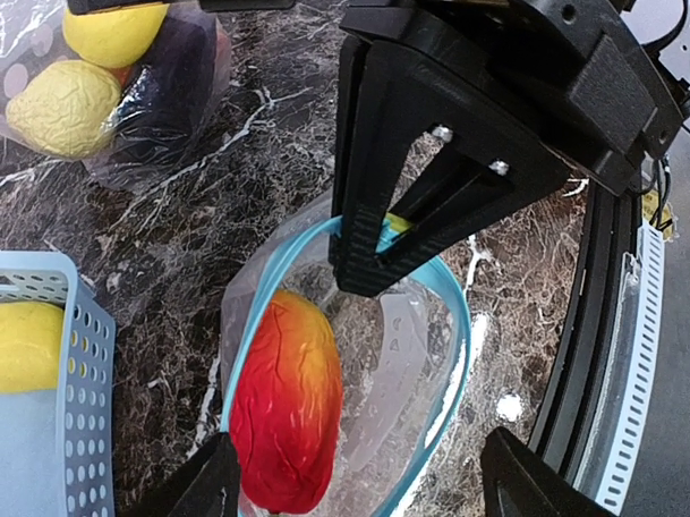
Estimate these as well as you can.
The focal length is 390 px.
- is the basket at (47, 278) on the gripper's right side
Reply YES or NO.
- NO
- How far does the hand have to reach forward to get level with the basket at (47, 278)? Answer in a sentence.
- Moving straight along its axis, the tool tip reaches the level of the basket at (47, 278) after 88 millimeters.
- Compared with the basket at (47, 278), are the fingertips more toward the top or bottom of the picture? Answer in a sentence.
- The fingertips are closer to the bottom edge than the basket at (47, 278).
